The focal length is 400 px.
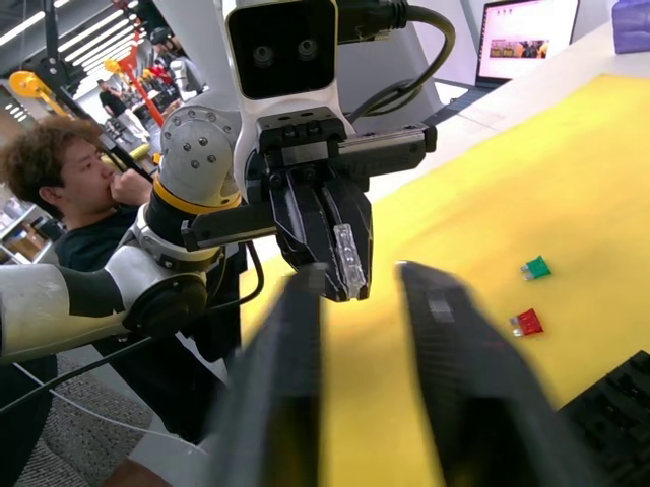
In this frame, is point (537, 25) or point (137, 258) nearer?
point (137, 258)

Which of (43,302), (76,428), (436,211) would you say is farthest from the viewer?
(76,428)

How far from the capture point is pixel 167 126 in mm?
237

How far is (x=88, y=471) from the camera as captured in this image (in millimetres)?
779

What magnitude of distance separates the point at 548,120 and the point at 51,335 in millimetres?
510

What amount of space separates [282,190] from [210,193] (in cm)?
11.0

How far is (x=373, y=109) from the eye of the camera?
0.24 metres

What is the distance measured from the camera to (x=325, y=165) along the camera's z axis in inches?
6.51

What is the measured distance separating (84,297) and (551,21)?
982 mm

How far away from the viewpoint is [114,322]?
28.9 centimetres

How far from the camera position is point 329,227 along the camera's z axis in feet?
0.45

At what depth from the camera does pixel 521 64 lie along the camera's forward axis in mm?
918

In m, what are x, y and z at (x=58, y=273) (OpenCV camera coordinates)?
(-0.180, 0.021, 0.268)

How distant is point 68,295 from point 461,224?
1.068 ft

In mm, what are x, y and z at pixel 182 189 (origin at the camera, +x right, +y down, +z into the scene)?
(-90, -34, 254)

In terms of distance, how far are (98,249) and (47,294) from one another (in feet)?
2.21

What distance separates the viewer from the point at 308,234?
0.14m

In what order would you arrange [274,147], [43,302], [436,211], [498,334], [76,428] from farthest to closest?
[76,428]
[436,211]
[43,302]
[274,147]
[498,334]

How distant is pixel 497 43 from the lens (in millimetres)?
960

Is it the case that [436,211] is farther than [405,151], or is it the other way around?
[436,211]

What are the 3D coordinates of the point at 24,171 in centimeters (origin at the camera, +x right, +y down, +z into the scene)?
(-64.0, -15.3, 84.3)

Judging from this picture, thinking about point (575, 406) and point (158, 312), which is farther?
point (158, 312)

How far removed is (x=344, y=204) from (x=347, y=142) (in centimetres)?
3.4
